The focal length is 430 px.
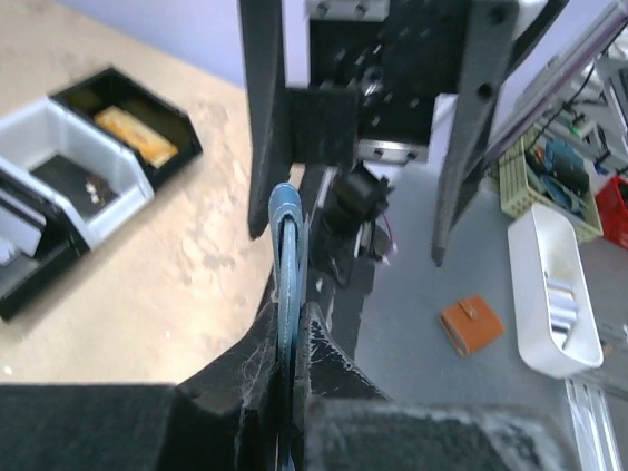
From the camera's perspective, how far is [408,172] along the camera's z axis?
0.914m

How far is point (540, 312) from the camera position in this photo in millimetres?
717

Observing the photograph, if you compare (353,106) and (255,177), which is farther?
(353,106)

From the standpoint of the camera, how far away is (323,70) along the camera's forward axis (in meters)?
0.244

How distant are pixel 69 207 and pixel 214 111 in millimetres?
373

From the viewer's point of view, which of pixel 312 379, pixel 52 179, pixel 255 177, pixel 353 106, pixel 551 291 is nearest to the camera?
pixel 312 379

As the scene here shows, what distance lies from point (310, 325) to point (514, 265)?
824 millimetres

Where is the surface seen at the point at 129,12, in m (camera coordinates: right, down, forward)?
(-0.362, -0.437, 0.850)

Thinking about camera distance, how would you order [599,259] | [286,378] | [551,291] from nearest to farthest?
[286,378] → [551,291] → [599,259]

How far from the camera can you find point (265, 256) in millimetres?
664

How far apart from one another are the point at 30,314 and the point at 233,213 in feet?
0.996

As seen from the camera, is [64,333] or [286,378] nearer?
[286,378]

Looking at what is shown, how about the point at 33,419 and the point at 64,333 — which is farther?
the point at 64,333

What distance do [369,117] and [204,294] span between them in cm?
41.0

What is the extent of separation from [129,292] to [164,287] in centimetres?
4.3

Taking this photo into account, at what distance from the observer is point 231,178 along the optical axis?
0.726m

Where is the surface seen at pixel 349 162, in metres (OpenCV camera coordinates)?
(0.021, -0.044, 0.260)

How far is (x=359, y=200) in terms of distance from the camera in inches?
24.92

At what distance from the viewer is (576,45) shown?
2.318 ft

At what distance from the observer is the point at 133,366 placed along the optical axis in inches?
19.82

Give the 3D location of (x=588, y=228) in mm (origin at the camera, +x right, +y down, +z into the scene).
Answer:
(587, -14, 912)

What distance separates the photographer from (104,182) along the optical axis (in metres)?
0.615

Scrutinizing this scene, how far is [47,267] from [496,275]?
73.8cm
